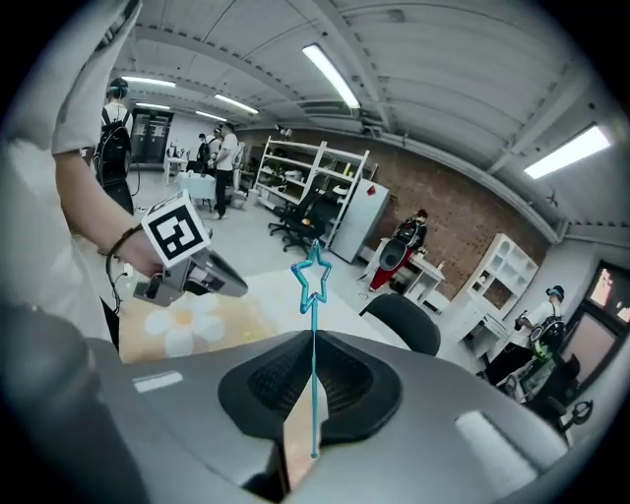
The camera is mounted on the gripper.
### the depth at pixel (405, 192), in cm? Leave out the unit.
249.2

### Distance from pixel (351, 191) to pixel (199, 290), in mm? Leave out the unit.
2732

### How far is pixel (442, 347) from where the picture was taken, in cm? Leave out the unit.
157.8

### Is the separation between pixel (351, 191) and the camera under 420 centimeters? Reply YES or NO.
YES.

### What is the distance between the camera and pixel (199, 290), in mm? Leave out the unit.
201

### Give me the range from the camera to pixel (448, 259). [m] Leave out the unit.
2.200

